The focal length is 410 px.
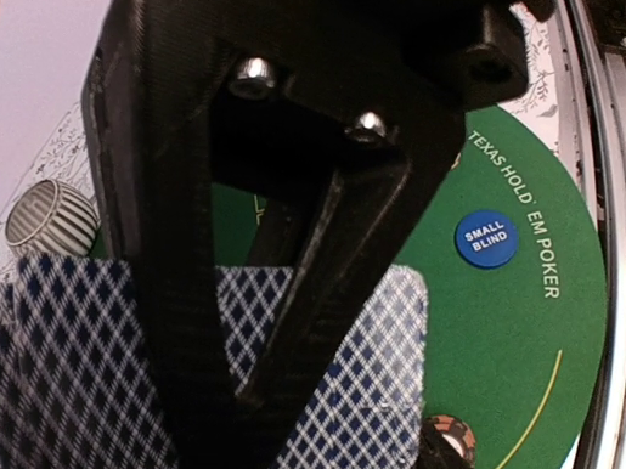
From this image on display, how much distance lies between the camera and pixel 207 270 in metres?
0.059

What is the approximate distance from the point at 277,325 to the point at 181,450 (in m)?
0.028

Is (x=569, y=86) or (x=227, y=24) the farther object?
(x=569, y=86)

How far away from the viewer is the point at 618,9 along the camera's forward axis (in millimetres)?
352

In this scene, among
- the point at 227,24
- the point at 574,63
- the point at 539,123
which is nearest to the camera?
the point at 227,24

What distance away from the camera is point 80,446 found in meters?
0.051

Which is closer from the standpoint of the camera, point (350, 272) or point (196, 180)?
point (196, 180)

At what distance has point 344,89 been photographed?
0.201 ft

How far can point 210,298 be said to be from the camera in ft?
0.196

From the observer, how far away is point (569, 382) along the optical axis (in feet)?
0.744

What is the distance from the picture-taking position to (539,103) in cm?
34.5

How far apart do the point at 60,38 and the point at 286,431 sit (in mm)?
734

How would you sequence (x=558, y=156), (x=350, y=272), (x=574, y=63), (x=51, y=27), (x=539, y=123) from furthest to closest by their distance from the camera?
(x=51, y=27) → (x=574, y=63) → (x=539, y=123) → (x=558, y=156) → (x=350, y=272)

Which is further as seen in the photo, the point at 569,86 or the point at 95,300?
the point at 569,86

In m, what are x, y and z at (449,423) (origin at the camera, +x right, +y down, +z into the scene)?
(0.080, 0.110, 0.216)

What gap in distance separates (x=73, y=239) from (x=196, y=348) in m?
0.378

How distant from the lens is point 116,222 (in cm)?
6.9

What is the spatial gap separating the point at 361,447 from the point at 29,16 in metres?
0.727

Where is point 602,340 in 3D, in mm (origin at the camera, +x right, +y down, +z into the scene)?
(201, 73, 233)

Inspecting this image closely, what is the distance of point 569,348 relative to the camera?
0.779 feet

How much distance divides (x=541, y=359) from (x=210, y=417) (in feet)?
0.823

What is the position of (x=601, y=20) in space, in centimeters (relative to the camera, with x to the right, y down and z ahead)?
(34.4, -25.1, 36.4)
